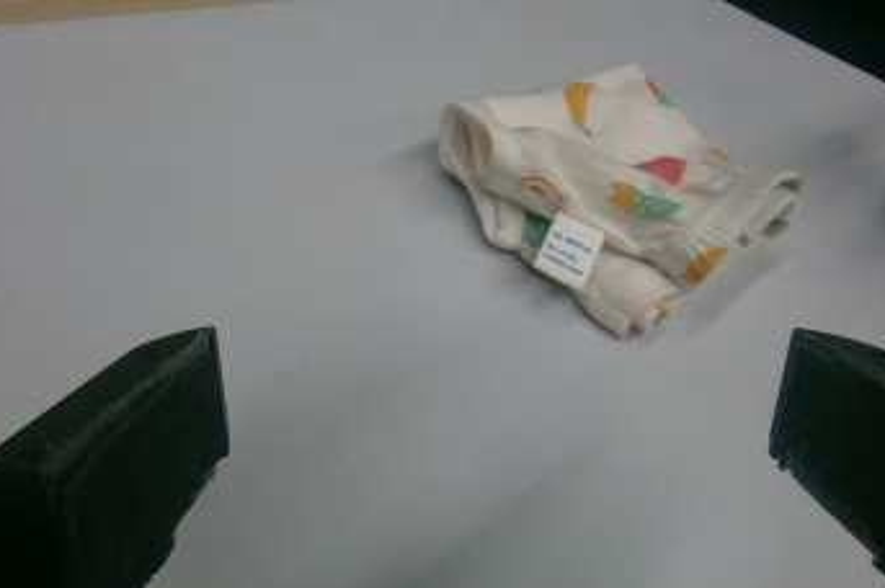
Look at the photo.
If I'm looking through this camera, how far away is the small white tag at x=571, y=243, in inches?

I'd say 8.3 inches.

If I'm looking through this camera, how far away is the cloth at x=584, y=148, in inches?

I'd say 9.1 inches.

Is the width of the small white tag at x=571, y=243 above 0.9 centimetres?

yes

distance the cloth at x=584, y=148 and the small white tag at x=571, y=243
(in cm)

That's roughly 4.8 centimetres.

